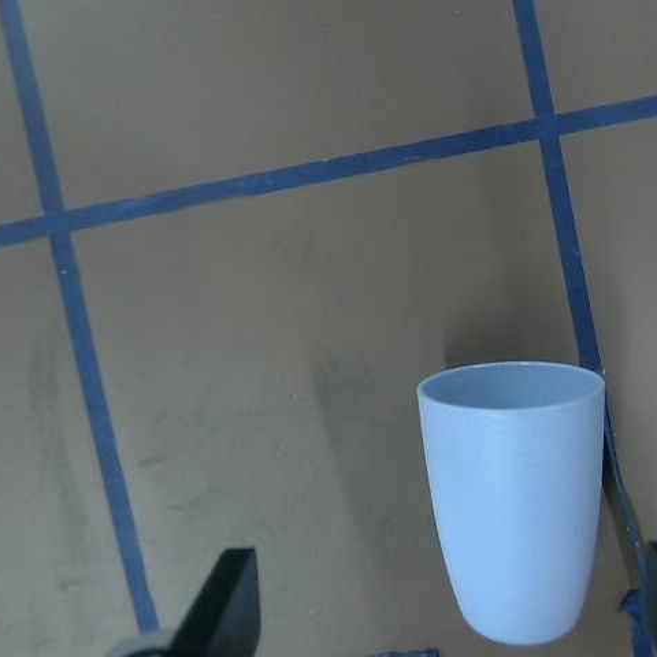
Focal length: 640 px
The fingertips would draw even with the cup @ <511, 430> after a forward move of 3.0 inches.
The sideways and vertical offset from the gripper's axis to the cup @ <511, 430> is 1.1 inches right and 0.5 inches up.
